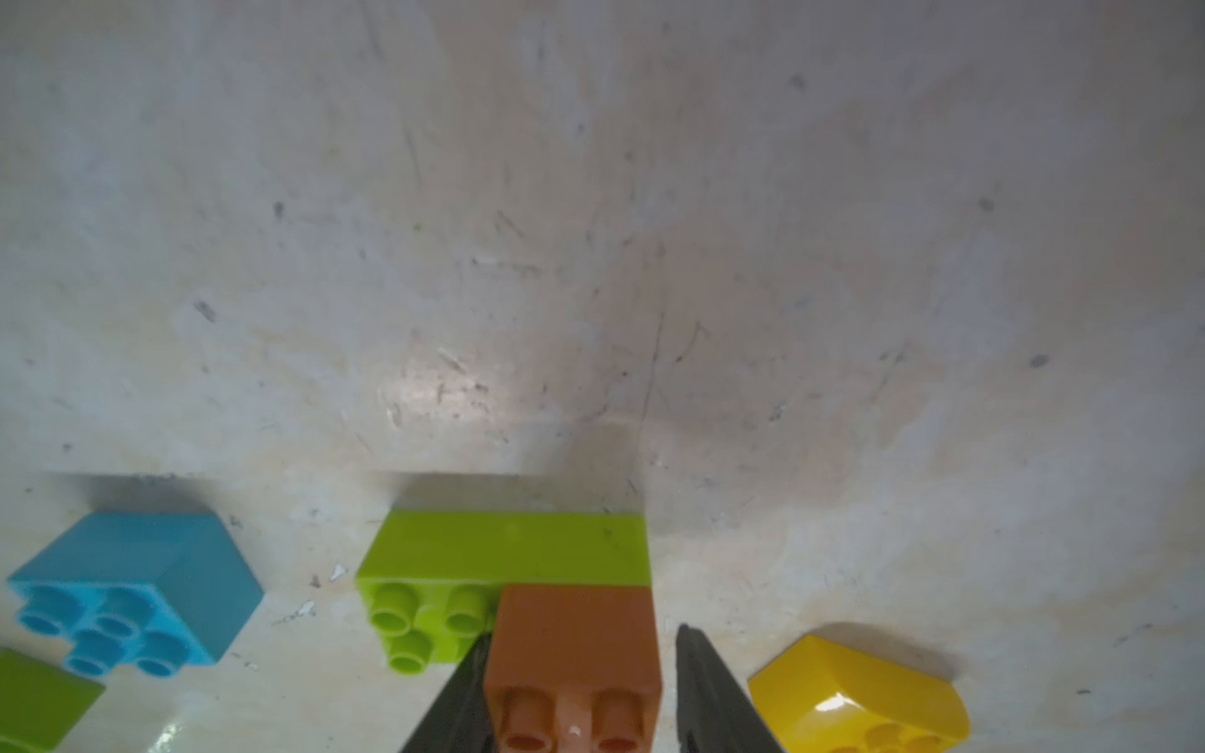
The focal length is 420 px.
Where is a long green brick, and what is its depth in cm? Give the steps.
Position in the image: (441, 560)
Edge pixels: (366, 607), (626, 514)
Span in the image = √((626 − 366)² + (607 − 514)²) = 276 px
True span ≈ 6.0 cm
Distance = focal length × true span / span in the image = 420 × 6.0 / 276 = 9.1 cm
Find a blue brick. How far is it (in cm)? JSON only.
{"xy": [144, 587], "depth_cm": 9.5}
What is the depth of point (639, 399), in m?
0.089
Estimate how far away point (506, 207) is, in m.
0.070
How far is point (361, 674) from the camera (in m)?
0.149
